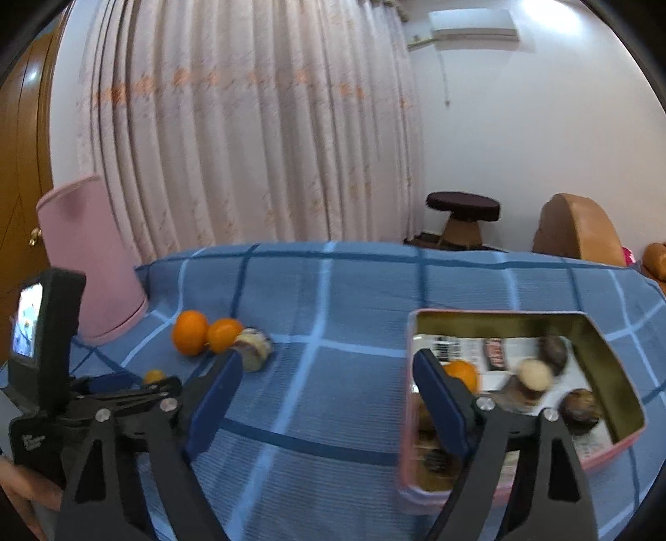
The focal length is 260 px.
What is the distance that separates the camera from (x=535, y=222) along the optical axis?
5.425ft

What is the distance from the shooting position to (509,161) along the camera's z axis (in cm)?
158.5

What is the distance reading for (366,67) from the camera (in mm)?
1302

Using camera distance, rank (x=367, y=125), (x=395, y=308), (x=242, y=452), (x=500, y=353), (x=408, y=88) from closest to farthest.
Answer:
1. (x=242, y=452)
2. (x=500, y=353)
3. (x=395, y=308)
4. (x=367, y=125)
5. (x=408, y=88)

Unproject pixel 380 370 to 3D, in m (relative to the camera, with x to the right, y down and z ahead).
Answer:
(0.047, 0.073, 0.206)

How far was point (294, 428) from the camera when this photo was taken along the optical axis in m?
0.161

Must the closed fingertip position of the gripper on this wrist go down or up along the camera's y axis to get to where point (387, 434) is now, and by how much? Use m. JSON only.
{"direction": "down", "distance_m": 0.067}

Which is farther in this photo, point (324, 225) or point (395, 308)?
point (324, 225)

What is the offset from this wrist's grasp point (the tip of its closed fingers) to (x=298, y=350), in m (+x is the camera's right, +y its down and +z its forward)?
(-0.026, 0.024, 0.100)

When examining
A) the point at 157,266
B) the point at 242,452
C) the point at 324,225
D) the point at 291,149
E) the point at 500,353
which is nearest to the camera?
the point at 242,452

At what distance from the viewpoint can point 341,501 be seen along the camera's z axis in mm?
111

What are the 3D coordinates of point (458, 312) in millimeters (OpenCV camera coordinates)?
(110, 23, 191)

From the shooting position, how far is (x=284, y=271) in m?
0.290

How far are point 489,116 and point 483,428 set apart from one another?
2485 millimetres

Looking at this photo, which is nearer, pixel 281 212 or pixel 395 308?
pixel 395 308

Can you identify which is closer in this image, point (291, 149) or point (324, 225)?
point (291, 149)

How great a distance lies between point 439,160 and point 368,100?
986 mm

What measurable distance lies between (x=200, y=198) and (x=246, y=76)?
2.003 ft

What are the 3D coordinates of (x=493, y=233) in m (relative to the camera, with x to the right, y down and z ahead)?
(1.585, -0.485, 2.001)

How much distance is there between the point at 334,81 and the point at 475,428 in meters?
1.658

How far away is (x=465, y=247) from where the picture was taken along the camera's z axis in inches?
69.32

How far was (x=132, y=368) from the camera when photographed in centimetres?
21.3

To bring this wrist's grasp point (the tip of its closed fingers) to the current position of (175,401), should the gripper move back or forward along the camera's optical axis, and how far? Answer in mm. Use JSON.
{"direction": "back", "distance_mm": 60}

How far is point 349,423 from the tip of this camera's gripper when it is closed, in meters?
0.072

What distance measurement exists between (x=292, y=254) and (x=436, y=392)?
0.793ft

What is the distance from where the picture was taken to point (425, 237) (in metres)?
2.334

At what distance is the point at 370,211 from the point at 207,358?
168.0 cm
